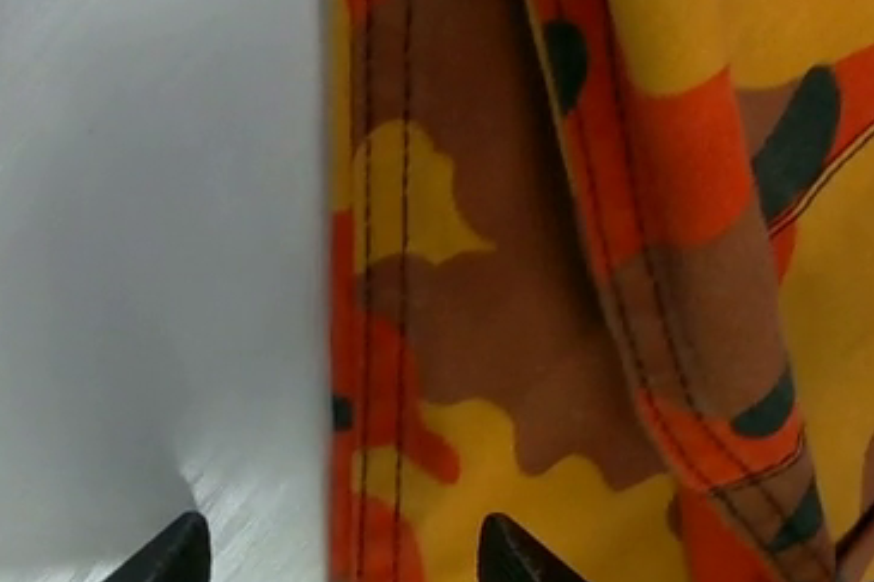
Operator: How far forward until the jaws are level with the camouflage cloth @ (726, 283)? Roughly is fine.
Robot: About 2 centimeters along the axis.
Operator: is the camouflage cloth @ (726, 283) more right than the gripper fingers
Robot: yep
